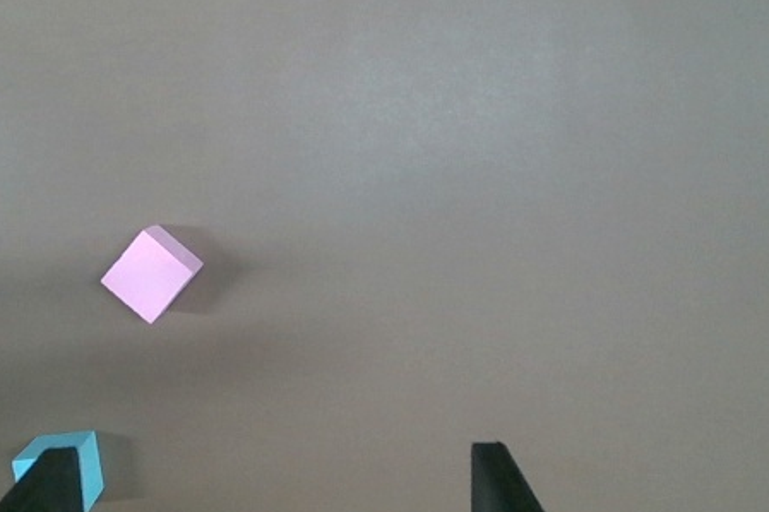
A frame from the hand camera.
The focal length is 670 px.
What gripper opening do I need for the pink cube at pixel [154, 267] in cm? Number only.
6.0

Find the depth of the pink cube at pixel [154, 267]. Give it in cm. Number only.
58.5

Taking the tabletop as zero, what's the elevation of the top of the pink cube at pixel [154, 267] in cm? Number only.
6.1

